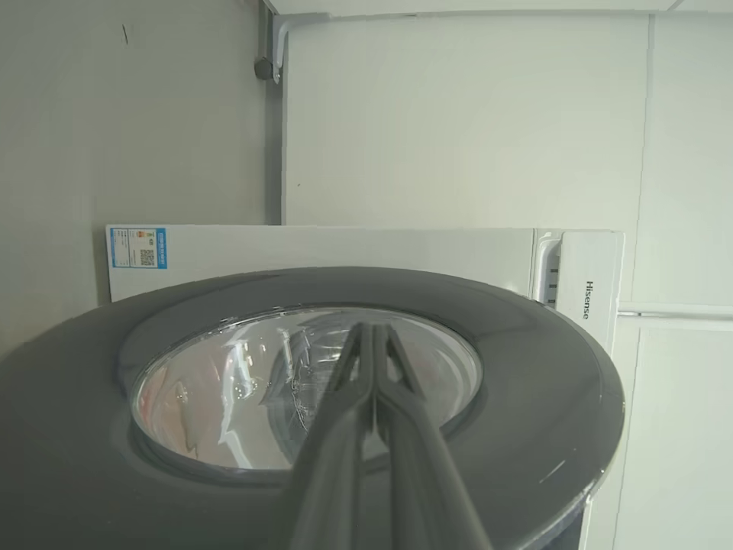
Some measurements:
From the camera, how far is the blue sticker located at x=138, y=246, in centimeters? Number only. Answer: 59.6
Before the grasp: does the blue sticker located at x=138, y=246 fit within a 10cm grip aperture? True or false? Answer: True
